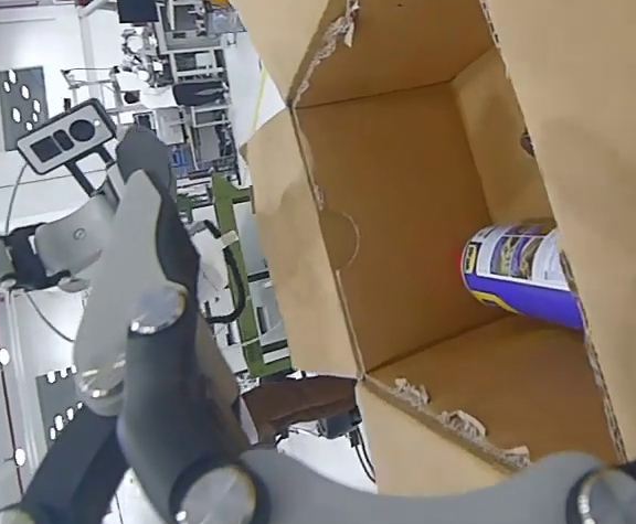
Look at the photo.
(1) Need the closer of the spot at pixel (60, 228) and the spot at pixel (440, 491) to the camera.
A. the spot at pixel (440, 491)
B. the spot at pixel (60, 228)
Solution: A. the spot at pixel (440, 491)
(2) Depth of the spot at pixel (332, 246) from the viewer?
A. 82 cm
B. 49 cm
Solution: B. 49 cm
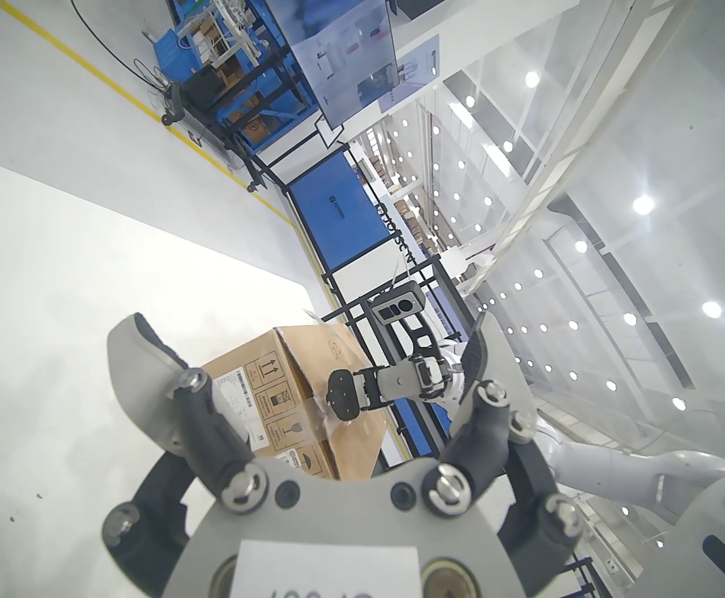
(3) Need the closer of the spot at pixel (62, 268) and the spot at pixel (602, 122) to the camera.
A. the spot at pixel (62, 268)
B. the spot at pixel (602, 122)
Solution: A. the spot at pixel (62, 268)
(4) Depth of the spot at pixel (592, 78) from the viewer?
A. 656 cm
B. 301 cm
Solution: B. 301 cm
